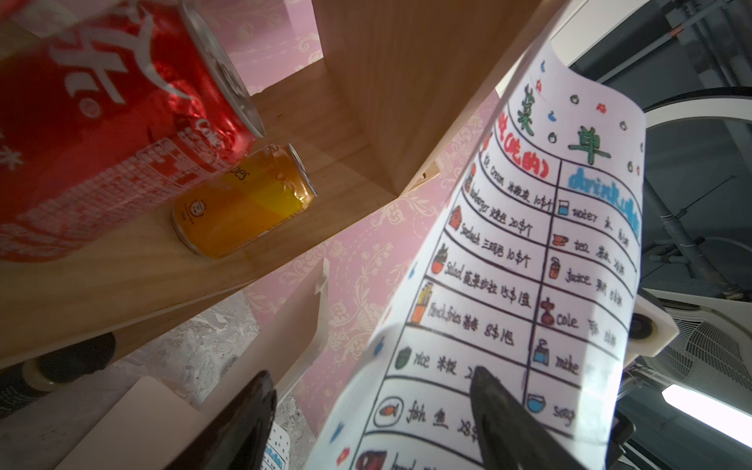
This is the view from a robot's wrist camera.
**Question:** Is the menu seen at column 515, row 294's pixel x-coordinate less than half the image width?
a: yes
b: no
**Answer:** b

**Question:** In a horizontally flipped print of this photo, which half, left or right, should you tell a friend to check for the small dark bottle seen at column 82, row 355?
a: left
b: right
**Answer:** b

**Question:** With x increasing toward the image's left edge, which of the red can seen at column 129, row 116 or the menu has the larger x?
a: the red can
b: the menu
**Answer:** a

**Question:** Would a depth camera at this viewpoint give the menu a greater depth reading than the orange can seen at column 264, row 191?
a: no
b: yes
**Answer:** a

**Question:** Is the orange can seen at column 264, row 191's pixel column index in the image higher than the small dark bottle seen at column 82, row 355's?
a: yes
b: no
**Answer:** a

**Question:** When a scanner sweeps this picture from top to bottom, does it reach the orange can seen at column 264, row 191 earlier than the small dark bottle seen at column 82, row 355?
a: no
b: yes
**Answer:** b

